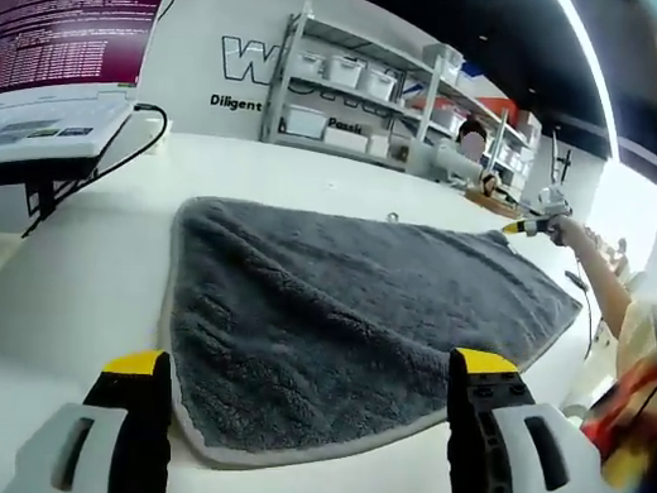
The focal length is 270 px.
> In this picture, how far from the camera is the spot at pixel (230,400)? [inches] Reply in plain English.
The spot at pixel (230,400) sits 5 inches from the camera.
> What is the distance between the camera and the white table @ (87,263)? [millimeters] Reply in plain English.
The white table @ (87,263) lies at roughly 159 millimeters from the camera.
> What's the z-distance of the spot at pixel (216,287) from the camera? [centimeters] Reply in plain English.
Looking through the camera, the spot at pixel (216,287) is about 19 centimeters away.
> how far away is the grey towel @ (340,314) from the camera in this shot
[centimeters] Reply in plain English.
The estimated depth of the grey towel @ (340,314) from the camera is 19 centimeters.
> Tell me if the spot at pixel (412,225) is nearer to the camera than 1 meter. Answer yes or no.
Yes.
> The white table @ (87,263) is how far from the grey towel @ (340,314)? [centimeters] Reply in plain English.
The grey towel @ (340,314) and the white table @ (87,263) sit about 22 centimeters from each other.
